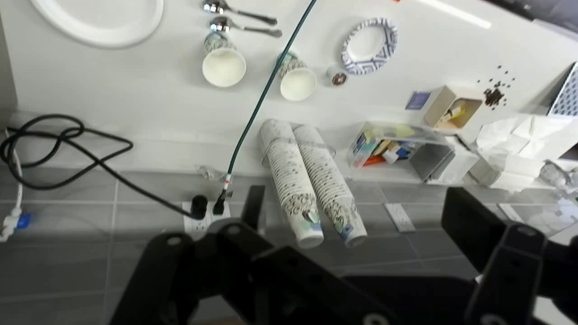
Of the two, pixel (67,85) and pixel (544,239), which one is farther back?
A) pixel (67,85)
B) pixel (544,239)
A

Depth of pixel (543,75) from the viewer?
A) 2.146 m
B) 1.134 m
B

Depth estimate for pixel (170,211), please.
A) 0.248 m
B) 0.787 m
C) 0.535 m
D) 0.364 m
B

Say which is more distant from the camera: pixel (266,48) or pixel (520,145).
A) pixel (266,48)
B) pixel (520,145)
B

Give me the range from the camera to pixel (338,290).
A) 0.157 m
B) 0.314 m
C) 0.078 m
C

How far apart are pixel (543,75) and pixel (170,211) in real space, point to point?
A) 2.950 m
B) 1.937 m
C) 1.272 m
C

